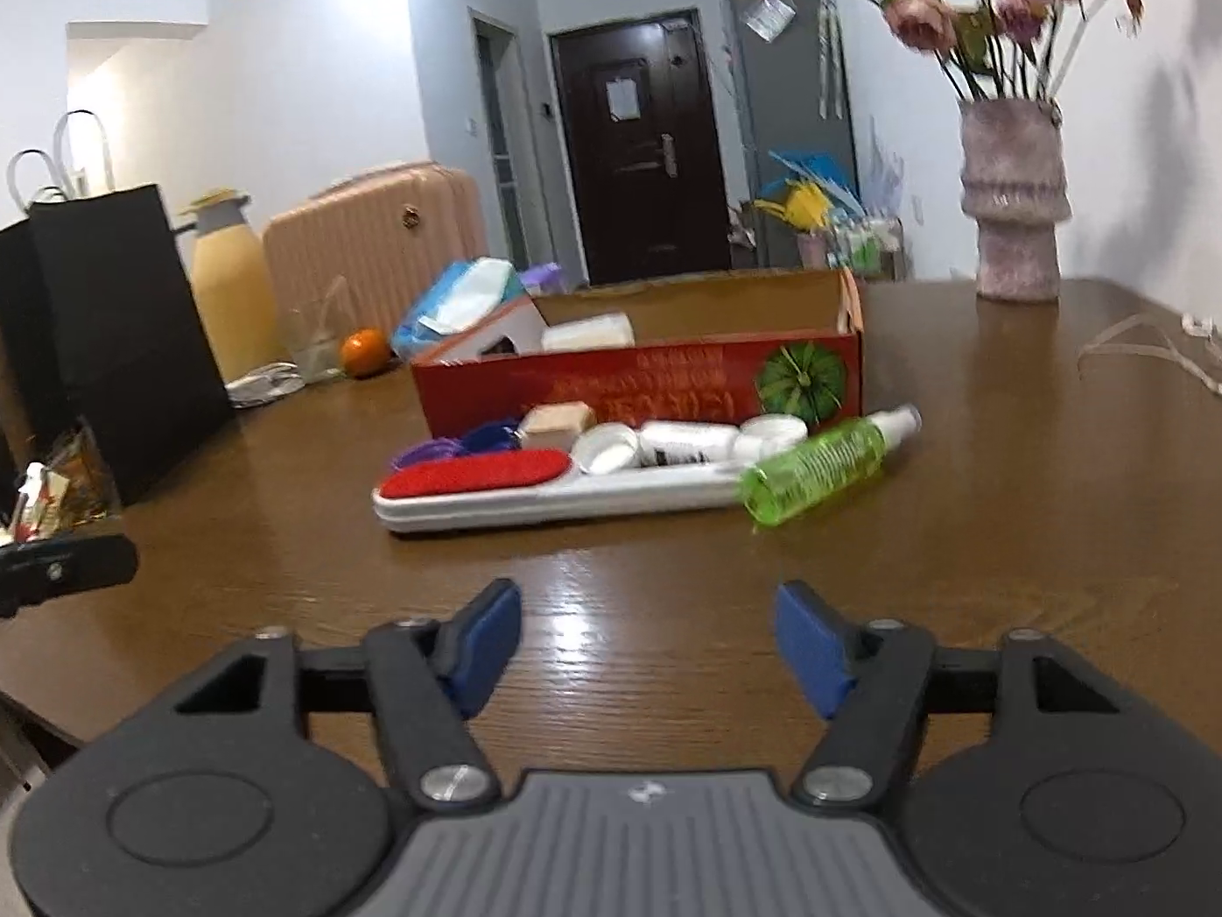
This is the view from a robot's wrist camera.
(1) With the camera turning rightward, would whatever is at the centre of the current view leave the shot earlier or later than the green spray bottle @ (824, 464)?
A: earlier B: later
Solution: A
(2) Swinging the camera to the left, is the green spray bottle @ (824, 464) lost from view earlier or later than the middle of the current shot?
A: earlier B: later
Solution: A
